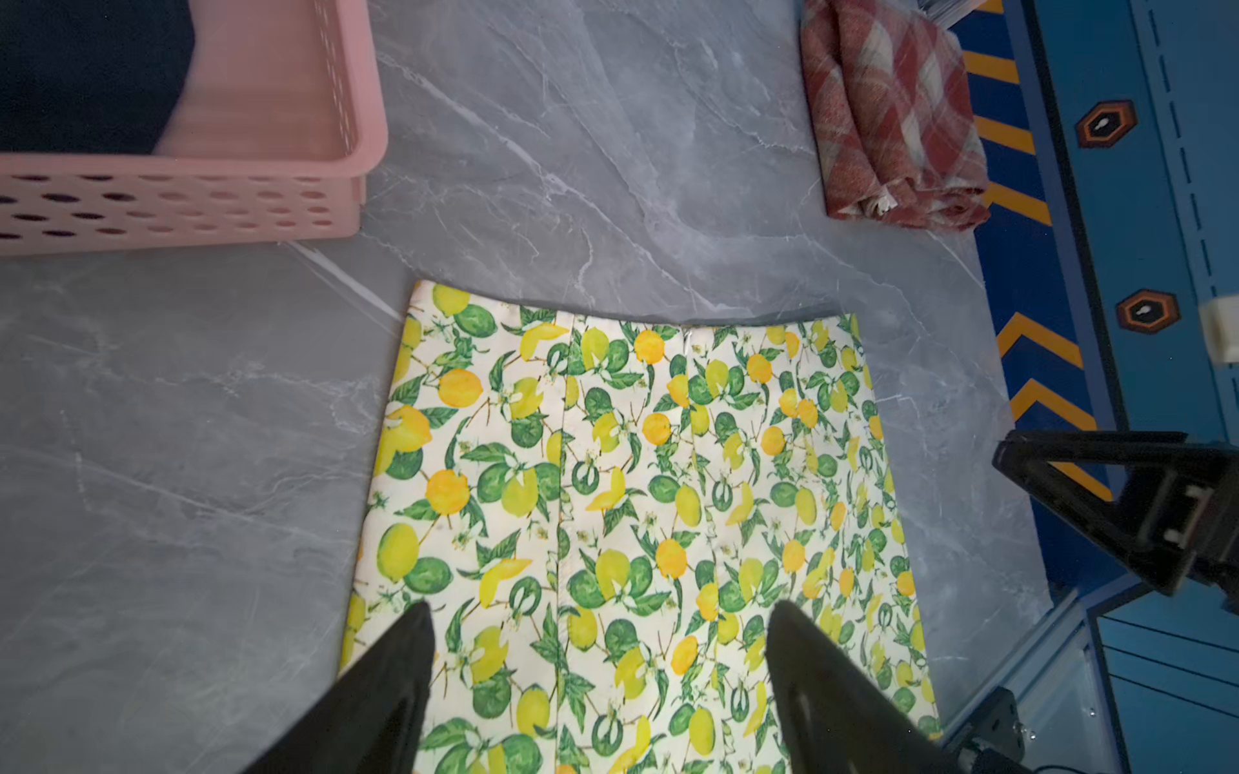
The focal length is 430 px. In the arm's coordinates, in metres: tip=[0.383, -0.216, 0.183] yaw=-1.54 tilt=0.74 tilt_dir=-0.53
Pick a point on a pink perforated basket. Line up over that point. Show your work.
Pink perforated basket: at (268, 200)
Spot straight below the gripper: (468, 516)
Gap right in the image ≈ -0.092 m
Gap up in the image ≈ 0.130 m
Image right, in the arm's axes = (cos(yaw), sin(yaw)) = (cos(-1.54), sin(-1.54)) = (0.031, -1.000)
Image up, in the arm's axes = (-sin(yaw), cos(yaw)) = (1.000, 0.031)
Move = gap right * image right + gap up * image up = -0.092 * (0.031, -1.000) + 0.130 * (1.000, 0.031) = (0.127, 0.096) m
New position = tip + move = (0.383, -0.216) + (0.127, 0.096) = (0.510, -0.120) m
Length of the move = sqrt(0.127^2 + 0.096^2) = 0.159 m
Lined up already (within 0.02 m)? 0.159 >= 0.02, so no
